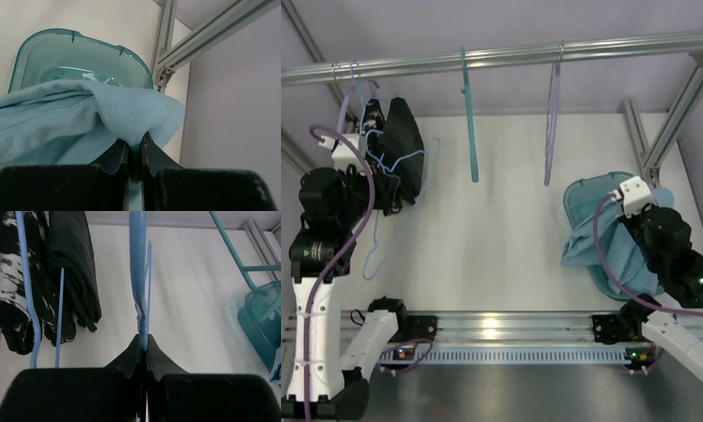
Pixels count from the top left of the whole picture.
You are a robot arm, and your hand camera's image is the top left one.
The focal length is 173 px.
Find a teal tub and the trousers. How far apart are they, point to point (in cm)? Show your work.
Teal tub: at (43, 37), depth ≈ 28.7 cm
Trousers: at (65, 110), depth ≈ 14.4 cm
Difference across the image ≈ 15.6 cm
Depth difference = 28.7 − 14.4 = 14.3 cm
Total distance = √(difference across the image² + depth difference²) = √(15.6² + 14.3²) = 21.2 cm
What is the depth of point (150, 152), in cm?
9.0
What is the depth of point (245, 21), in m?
0.28
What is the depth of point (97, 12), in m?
0.45
